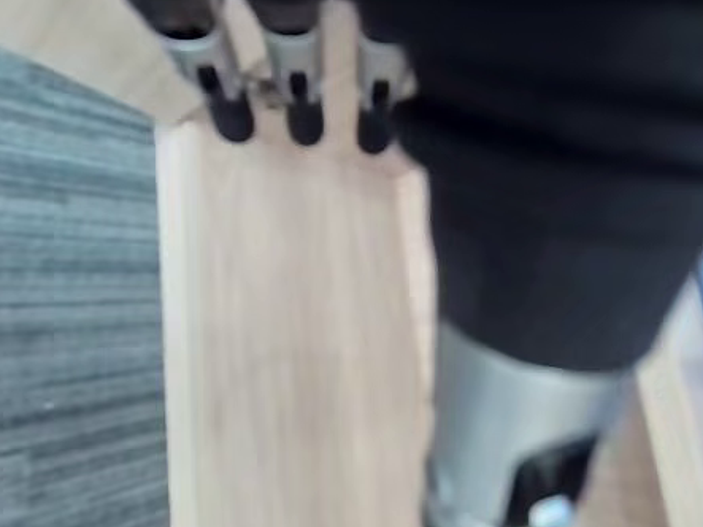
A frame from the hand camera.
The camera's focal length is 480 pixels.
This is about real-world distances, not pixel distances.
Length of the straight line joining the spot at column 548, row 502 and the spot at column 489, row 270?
0.042 metres
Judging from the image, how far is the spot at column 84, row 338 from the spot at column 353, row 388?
0.297 metres
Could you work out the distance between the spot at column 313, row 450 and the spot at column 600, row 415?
0.518 metres
